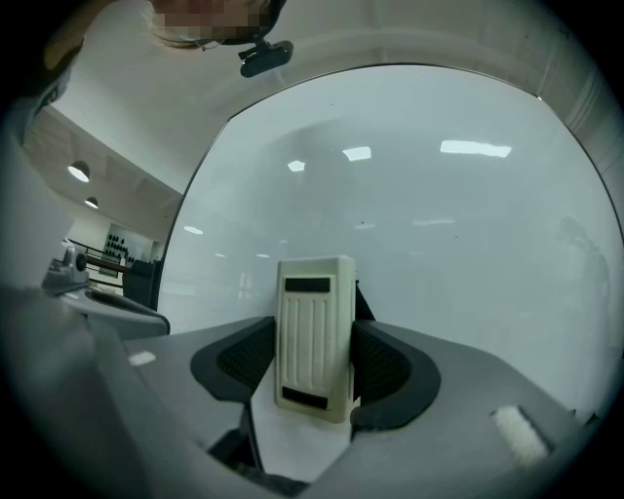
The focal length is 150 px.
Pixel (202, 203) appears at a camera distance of 11.1 in.
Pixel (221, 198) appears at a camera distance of 9.8 in.
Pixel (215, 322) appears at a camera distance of 6.9 in.
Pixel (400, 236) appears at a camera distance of 4.9 in.
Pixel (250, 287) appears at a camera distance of 6.6 in.
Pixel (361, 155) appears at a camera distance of 6.4 in.
